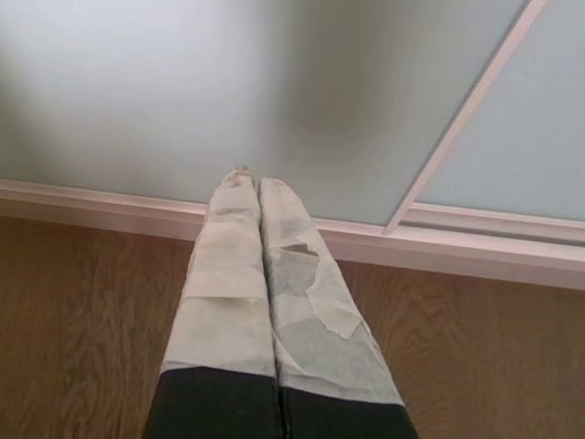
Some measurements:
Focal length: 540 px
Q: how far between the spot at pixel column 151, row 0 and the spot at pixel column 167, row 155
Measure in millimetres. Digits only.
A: 220
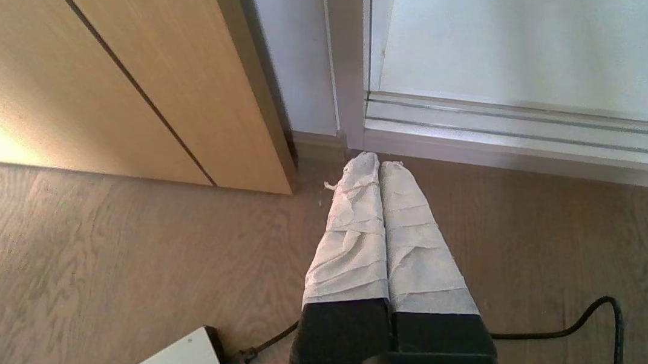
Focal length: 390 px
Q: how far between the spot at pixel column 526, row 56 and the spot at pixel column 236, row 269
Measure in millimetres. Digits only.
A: 707
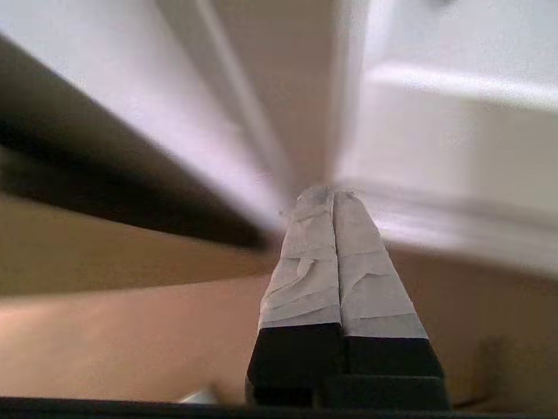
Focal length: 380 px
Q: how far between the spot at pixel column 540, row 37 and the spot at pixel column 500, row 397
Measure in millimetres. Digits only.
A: 718
